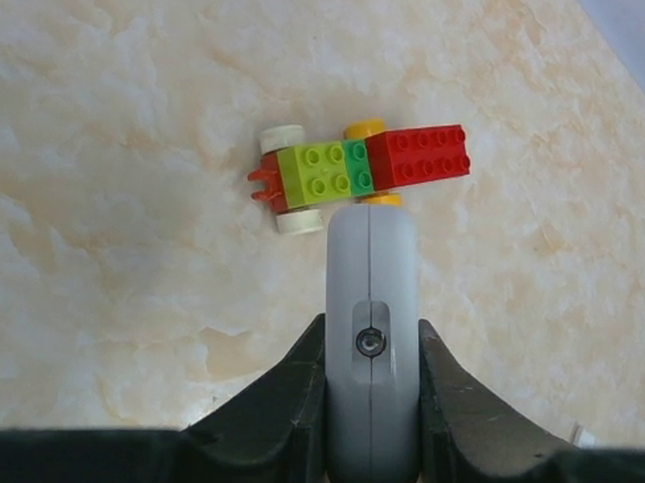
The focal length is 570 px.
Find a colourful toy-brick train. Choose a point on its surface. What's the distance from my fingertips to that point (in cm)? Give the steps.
Where the fingertips would meet: at (372, 334), depth ≈ 14.9 cm
Colourful toy-brick train: at (380, 160), depth ≈ 32.4 cm
Ahead = object depth - fingertip depth = 32.4 - 14.9 = 17.5 cm
Right of the fingertips ≈ 0.5 cm
Down from the fingertips ≈ -7.5 cm
Distance = sqrt(ahead^2 + right^2 + down^2) = sqrt(17.5^2 + 0.5^2 + (-7.5)^2) = 19.0 cm
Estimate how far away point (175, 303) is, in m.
0.305
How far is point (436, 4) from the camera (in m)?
0.445
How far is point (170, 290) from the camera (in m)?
0.304
